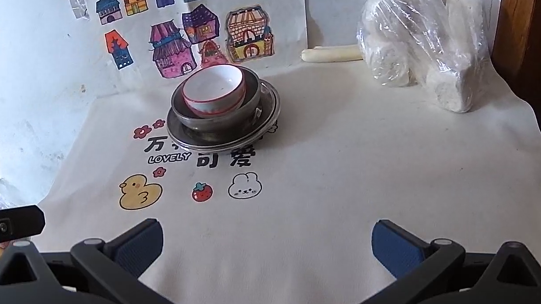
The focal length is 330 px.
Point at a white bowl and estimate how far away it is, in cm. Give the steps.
Location: (215, 90)
Edge pixels: (183, 98), (245, 84)
Size in the image = sqrt((245 - 183)**2 + (98 - 84)**2) = 64 px
Real size ~ 8.6 cm
Distance = focal length * real size / size in the image = 330 * 8.6 / 64 = 44.3 cm
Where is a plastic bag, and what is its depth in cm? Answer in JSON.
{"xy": [412, 34], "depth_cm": 42.2}
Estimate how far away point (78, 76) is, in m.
0.579
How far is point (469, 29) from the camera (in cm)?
38.0
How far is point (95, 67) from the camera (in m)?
0.571
